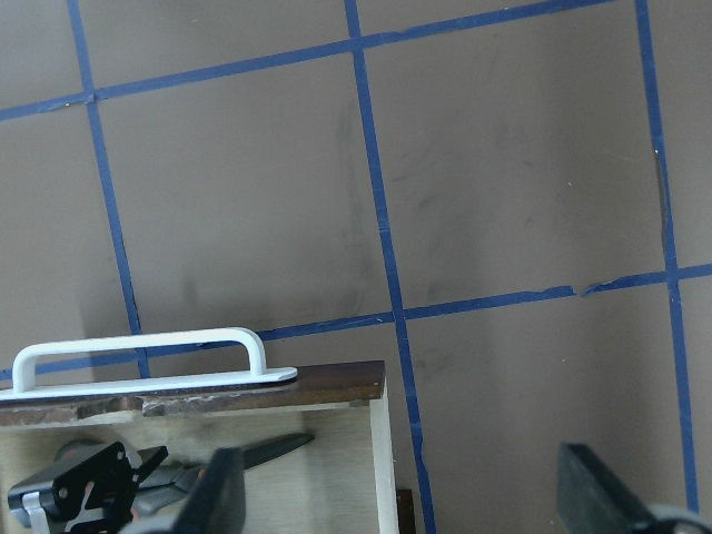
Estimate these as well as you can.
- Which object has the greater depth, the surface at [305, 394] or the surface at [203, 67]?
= surface at [203, 67]
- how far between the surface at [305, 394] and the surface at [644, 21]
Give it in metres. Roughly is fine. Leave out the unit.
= 0.41
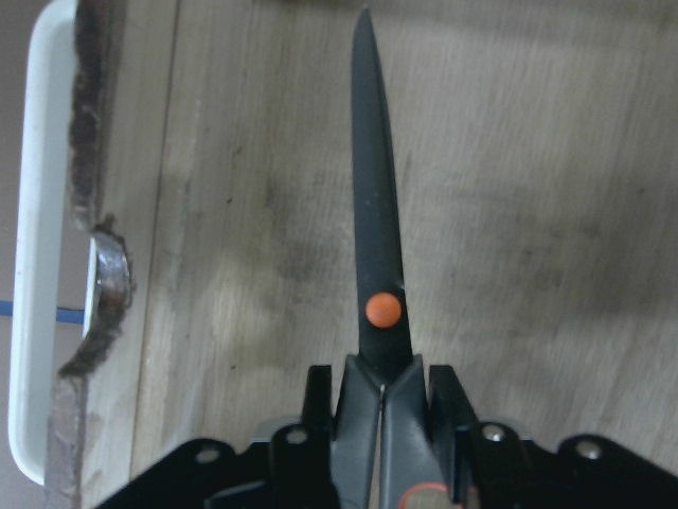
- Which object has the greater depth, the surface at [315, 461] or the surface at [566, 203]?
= surface at [566, 203]
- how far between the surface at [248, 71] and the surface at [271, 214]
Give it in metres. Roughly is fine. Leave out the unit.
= 0.05
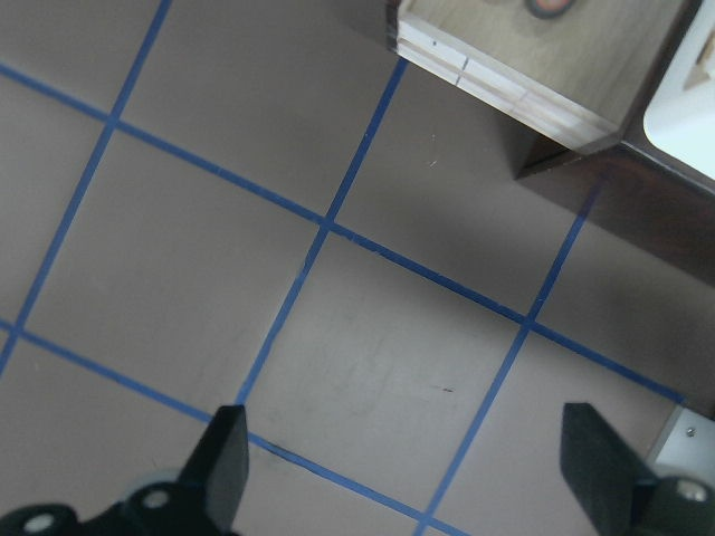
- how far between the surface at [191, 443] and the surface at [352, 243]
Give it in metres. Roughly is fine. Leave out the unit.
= 0.27
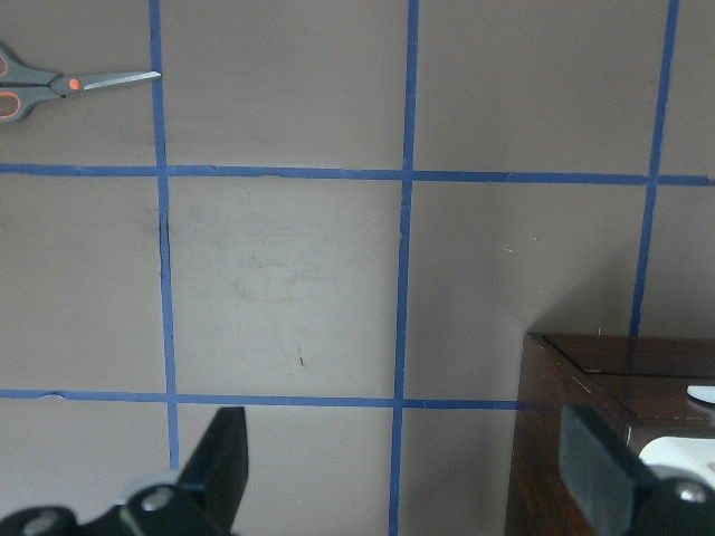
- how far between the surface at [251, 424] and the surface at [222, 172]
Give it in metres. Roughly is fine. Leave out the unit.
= 0.26
